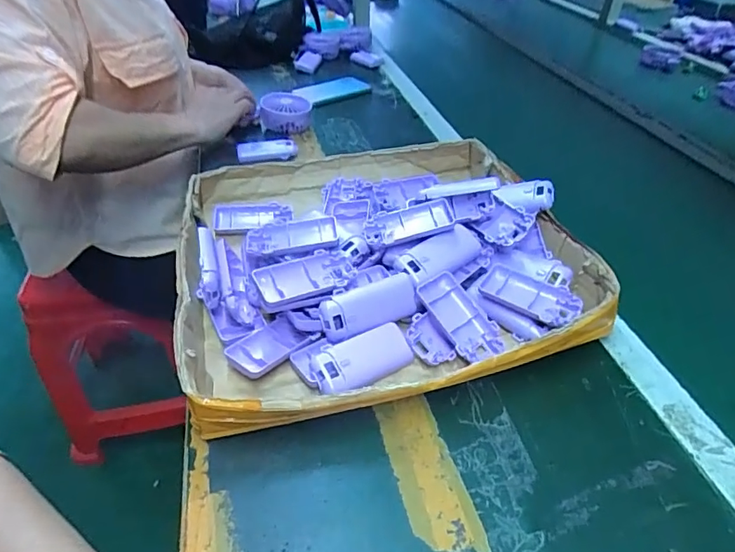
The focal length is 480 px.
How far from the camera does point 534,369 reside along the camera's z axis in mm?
449

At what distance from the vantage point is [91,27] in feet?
2.14

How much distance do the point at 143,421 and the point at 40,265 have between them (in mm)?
454

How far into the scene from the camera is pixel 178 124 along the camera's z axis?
695mm

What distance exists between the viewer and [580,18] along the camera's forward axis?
5.744ft

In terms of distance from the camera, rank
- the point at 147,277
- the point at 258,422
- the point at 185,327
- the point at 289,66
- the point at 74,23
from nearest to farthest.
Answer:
the point at 258,422 < the point at 185,327 < the point at 74,23 < the point at 147,277 < the point at 289,66

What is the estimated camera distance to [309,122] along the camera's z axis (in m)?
0.88

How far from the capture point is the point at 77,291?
0.91 metres

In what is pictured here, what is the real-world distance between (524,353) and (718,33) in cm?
144.7

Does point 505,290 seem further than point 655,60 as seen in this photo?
No

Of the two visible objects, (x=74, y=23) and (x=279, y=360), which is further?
(x=74, y=23)

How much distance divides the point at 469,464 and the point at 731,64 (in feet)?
4.50

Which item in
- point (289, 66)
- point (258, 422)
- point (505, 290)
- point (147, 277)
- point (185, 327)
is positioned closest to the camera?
point (258, 422)

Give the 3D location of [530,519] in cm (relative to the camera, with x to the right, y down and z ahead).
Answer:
(12.0, 17.9, 34.8)

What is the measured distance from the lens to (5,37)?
52.6cm

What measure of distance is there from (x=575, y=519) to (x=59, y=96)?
65.0cm

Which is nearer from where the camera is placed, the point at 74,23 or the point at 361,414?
the point at 361,414

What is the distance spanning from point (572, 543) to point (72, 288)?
914 mm

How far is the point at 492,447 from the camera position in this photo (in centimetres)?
39.3

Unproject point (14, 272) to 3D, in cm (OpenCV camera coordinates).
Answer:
(-149.6, -1.5, 206.3)

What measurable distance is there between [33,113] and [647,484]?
0.69 metres

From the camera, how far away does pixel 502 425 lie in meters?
0.41

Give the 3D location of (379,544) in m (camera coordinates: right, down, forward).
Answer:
(0.009, 0.188, 0.336)
